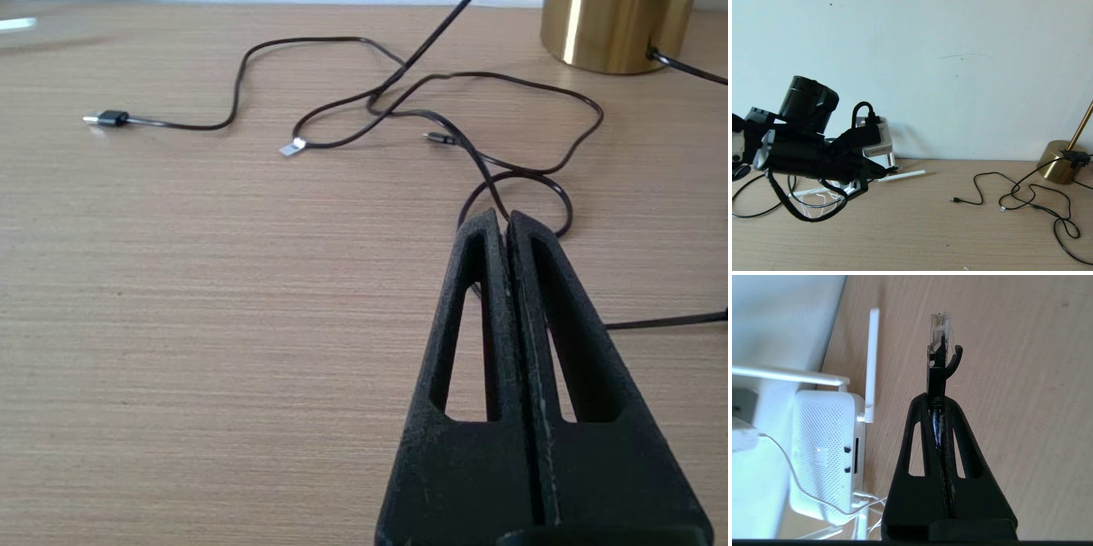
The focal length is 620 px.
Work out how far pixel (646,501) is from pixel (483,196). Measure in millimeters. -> The distance is about 349 millimetres.
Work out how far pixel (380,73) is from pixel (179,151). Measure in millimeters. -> The distance is about 169 millimetres.
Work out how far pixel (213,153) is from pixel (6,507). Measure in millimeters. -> The distance is about 248 millimetres.
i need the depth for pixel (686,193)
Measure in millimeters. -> About 393 millimetres.
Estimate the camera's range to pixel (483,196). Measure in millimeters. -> 404 millimetres from the camera.
